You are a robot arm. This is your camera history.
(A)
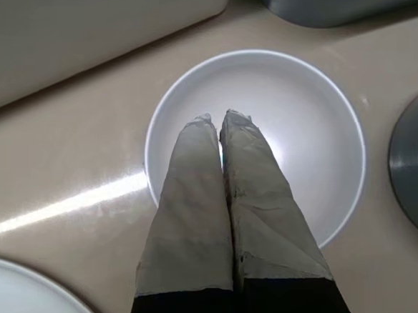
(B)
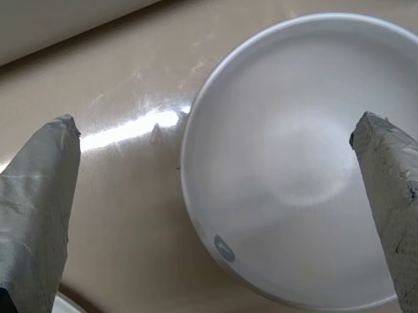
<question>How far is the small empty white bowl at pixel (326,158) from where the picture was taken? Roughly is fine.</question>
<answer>Somewhere near 0.24 metres.</answer>
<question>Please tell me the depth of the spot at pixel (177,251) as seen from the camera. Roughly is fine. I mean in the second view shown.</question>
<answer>Estimated at 0.24 metres.</answer>
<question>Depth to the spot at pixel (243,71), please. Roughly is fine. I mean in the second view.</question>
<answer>Roughly 0.19 metres from the viewpoint.</answer>
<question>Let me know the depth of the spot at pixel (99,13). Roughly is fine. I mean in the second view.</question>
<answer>Looks like 0.21 metres.</answer>
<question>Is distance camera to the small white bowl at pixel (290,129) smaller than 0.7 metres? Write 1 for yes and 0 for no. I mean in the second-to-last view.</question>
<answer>1</answer>
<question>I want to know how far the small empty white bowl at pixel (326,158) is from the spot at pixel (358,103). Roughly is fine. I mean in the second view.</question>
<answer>roughly 0.04 metres</answer>
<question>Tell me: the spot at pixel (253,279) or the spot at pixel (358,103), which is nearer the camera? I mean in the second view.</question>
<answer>The spot at pixel (253,279) is nearer the lens.</answer>
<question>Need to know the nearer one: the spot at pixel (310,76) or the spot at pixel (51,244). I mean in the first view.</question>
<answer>It looks like the spot at pixel (310,76) is nearer.</answer>
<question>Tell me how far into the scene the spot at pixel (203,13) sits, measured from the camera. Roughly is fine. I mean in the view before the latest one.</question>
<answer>Depth: 0.30 metres.</answer>
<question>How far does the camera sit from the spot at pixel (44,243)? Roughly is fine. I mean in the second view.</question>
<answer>The spot at pixel (44,243) sits about 0.09 metres away.</answer>
